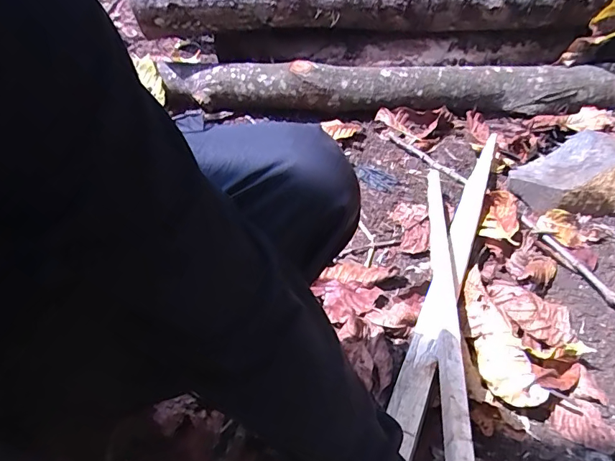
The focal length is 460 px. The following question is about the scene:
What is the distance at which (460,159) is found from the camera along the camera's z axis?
1.045m

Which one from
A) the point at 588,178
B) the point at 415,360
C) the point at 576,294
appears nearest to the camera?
the point at 415,360

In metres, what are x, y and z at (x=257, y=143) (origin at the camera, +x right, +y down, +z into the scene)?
(-0.041, -0.074, 0.389)

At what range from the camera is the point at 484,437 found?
1.899 ft

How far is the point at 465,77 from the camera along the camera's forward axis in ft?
3.761

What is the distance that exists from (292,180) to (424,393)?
0.406 meters

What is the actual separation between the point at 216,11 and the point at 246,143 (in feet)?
3.096

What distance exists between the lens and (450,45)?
4.108 ft

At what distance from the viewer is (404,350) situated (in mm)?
726

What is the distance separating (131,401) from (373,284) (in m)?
0.412

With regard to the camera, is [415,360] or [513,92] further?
[513,92]

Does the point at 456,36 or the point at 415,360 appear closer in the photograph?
the point at 415,360

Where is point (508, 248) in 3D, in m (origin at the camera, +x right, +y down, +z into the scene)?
(0.371, 0.032, 0.817)

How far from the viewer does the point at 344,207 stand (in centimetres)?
37.6

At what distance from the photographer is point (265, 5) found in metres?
1.209

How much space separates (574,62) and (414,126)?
435 millimetres

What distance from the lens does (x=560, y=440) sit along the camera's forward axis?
59.8cm

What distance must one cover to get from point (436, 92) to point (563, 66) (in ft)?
1.103

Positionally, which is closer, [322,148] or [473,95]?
[322,148]

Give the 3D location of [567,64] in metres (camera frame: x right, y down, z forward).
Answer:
(0.668, -0.427, 1.124)

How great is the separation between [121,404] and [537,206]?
828 millimetres

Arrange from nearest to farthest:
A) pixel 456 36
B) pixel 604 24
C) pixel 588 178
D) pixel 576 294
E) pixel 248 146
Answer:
pixel 248 146
pixel 576 294
pixel 588 178
pixel 604 24
pixel 456 36

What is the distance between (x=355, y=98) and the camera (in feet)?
3.892
